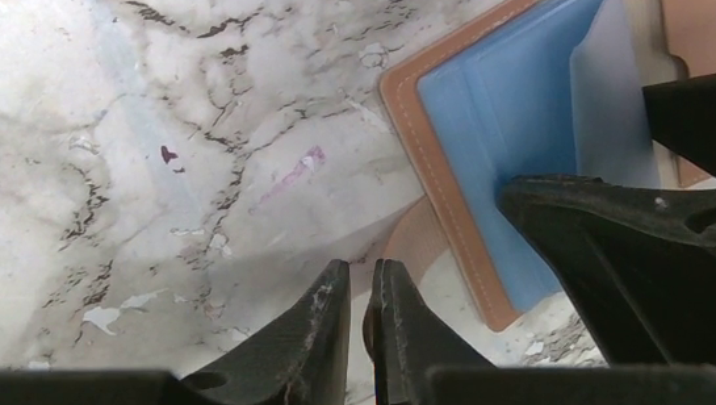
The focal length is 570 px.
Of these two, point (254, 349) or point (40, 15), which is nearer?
point (254, 349)

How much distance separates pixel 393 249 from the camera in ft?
0.591

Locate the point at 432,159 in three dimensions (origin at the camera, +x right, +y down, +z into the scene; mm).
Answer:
(23, -13, 174)

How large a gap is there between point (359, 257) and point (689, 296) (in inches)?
3.61

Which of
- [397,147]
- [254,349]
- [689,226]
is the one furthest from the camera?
[397,147]

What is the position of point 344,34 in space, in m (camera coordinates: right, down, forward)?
(-0.003, -0.046, 0.155)

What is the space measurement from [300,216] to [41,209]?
6.4cm

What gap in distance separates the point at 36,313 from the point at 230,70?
78mm

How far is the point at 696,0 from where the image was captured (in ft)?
0.601

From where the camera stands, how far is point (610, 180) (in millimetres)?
184

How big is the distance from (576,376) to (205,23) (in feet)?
0.429

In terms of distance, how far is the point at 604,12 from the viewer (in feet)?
0.553

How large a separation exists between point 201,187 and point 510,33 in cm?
9.8

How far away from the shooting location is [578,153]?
177 mm

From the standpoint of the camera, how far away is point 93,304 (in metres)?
0.151

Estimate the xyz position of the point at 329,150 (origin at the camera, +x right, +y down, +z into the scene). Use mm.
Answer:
(-8, -15, 163)

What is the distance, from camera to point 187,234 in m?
0.155

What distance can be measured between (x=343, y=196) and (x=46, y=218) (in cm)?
7.6

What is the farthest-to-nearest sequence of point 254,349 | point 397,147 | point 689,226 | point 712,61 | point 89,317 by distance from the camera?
point 712,61 → point 397,147 → point 89,317 → point 689,226 → point 254,349

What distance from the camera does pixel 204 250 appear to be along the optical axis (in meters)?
0.158

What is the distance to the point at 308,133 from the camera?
6.29 inches

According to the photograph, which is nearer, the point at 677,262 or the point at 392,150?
the point at 677,262

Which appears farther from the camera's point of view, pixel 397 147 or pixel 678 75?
pixel 678 75
